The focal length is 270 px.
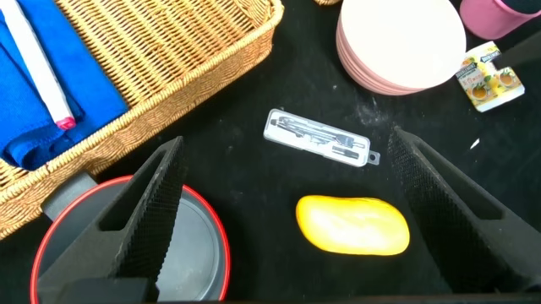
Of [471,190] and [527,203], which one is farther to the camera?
[527,203]

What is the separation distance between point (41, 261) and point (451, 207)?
263 millimetres

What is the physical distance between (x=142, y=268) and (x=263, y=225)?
0.735 ft

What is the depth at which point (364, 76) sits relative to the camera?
0.305 metres

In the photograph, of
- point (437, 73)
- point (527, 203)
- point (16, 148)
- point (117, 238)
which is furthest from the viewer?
point (527, 203)

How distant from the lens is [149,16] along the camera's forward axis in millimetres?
326

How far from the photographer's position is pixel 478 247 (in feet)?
0.234

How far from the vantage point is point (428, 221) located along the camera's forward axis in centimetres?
9.3

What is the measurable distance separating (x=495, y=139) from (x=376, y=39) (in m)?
0.229

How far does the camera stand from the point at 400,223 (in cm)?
27.4

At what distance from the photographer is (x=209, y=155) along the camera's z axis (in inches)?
12.00

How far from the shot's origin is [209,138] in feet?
1.017

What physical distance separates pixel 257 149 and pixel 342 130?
10.5cm

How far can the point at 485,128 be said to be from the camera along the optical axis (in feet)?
1.212

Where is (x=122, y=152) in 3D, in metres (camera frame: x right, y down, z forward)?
(-0.148, 0.001, 0.283)

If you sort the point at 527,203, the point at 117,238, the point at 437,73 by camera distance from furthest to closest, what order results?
the point at 527,203 > the point at 437,73 > the point at 117,238

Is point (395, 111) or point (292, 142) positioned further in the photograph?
point (395, 111)

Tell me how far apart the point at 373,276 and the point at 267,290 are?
0.118 m

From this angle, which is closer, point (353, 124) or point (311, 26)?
point (353, 124)

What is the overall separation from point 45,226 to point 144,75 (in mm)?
184

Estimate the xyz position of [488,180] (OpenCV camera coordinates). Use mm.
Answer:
(289, 38, 350)

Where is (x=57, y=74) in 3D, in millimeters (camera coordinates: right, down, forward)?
(-200, -74, 260)

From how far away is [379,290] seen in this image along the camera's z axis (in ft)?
0.968
